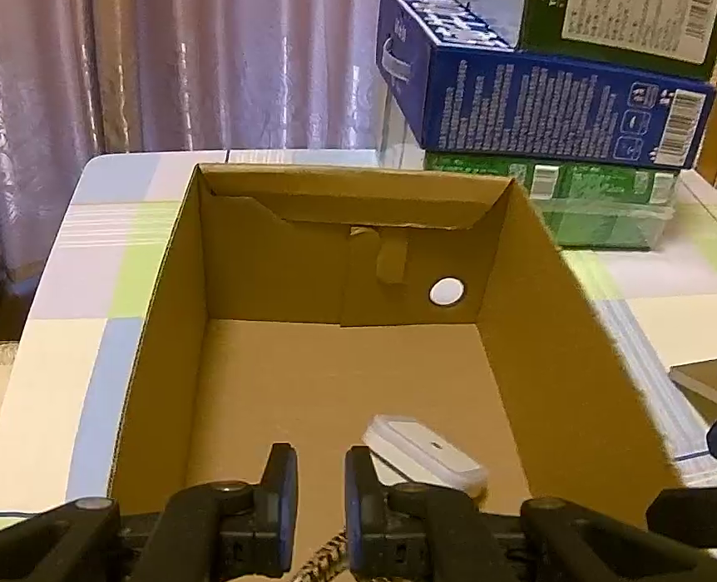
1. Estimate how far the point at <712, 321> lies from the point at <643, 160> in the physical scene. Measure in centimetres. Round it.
About 16 centimetres apart.
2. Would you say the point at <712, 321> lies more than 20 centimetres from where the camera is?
yes
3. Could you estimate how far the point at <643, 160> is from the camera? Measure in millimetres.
It's 521 millimetres away.
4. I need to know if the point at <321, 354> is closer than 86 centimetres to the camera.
yes
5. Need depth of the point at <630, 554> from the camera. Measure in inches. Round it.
The point at <630, 554> sits about 3 inches away.
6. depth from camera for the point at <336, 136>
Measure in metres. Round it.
It's about 1.54 metres away.
